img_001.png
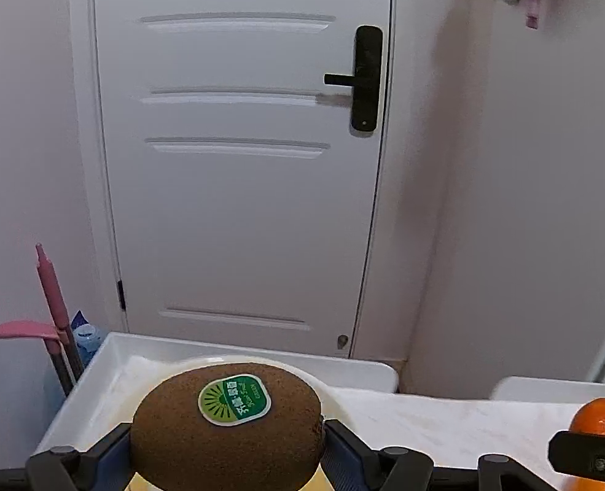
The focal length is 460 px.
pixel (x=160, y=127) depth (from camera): 115.8 cm
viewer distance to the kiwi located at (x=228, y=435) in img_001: 11.3 cm
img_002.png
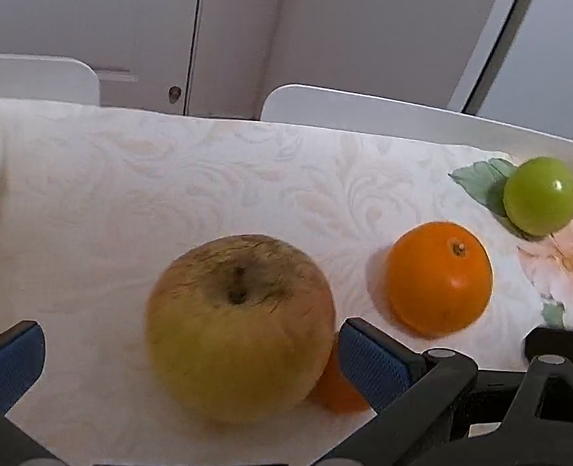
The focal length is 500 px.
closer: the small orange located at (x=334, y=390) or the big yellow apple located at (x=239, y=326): the big yellow apple
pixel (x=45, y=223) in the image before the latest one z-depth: 100.3 cm
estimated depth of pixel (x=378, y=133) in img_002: 33.4 cm
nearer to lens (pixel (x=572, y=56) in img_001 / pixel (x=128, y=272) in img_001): pixel (x=572, y=56) in img_001
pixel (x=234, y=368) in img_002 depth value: 15.9 cm
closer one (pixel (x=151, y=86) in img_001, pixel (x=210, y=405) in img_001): pixel (x=210, y=405) in img_001
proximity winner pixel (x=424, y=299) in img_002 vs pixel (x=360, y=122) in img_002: pixel (x=424, y=299) in img_002
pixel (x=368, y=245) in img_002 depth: 28.0 cm
